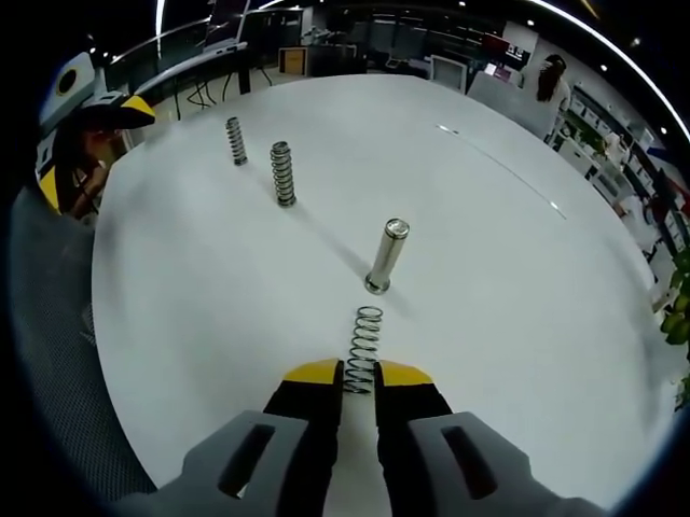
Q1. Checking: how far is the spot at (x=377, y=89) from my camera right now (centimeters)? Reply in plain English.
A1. It's about 49 centimeters away.

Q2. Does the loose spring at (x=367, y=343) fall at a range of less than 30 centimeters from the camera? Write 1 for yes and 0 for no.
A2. 1

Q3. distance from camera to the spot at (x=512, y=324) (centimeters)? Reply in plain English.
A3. It's about 15 centimeters away.

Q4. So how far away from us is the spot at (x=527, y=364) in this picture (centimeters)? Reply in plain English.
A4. The camera is 13 centimeters from the spot at (x=527, y=364).

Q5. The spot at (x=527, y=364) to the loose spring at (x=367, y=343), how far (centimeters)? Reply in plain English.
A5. Roughly 13 centimeters in a straight line.

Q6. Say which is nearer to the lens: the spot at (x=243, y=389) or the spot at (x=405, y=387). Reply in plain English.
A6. The closer one is the spot at (x=405, y=387).

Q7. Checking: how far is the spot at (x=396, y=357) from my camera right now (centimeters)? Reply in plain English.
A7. Looks like 13 centimeters.

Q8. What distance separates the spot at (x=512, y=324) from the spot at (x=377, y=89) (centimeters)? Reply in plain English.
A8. About 62 centimeters apart.

